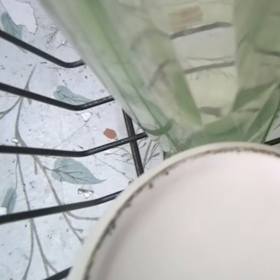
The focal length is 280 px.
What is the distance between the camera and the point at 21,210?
approx. 20.0 cm

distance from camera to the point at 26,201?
approx. 20.0 cm

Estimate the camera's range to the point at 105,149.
approx. 19.3 cm

